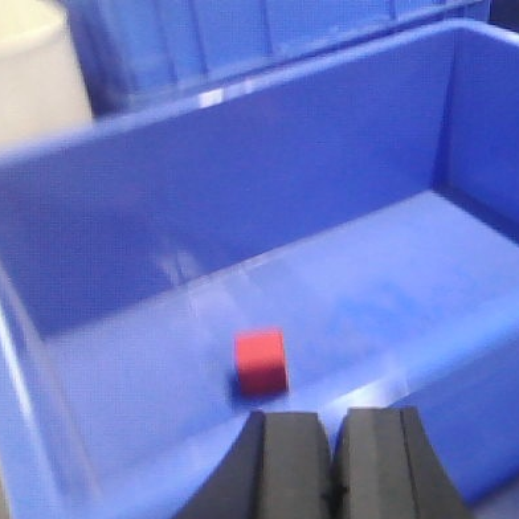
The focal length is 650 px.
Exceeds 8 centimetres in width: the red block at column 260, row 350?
no
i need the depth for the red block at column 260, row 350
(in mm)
458 millimetres
